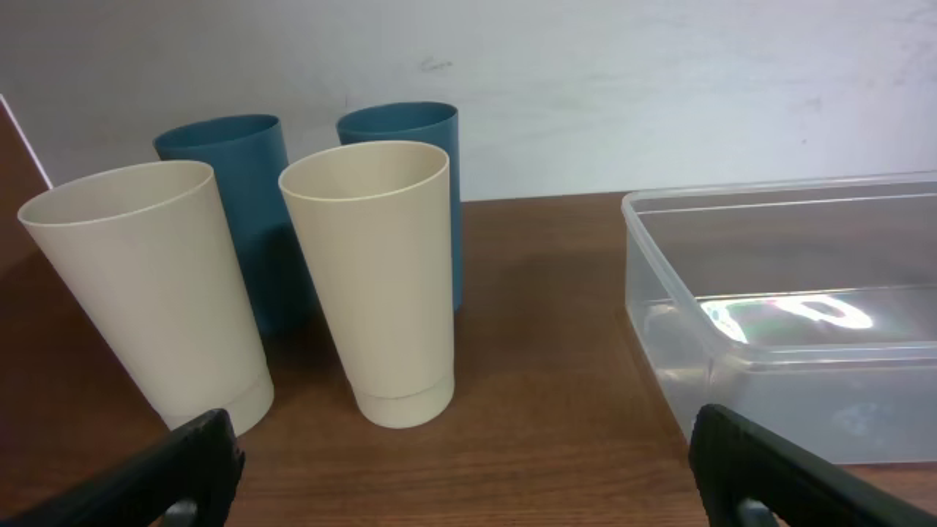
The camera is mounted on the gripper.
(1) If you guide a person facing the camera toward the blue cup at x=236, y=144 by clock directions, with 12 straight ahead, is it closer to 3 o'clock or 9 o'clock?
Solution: 3 o'clock
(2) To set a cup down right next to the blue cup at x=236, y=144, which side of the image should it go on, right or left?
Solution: Left
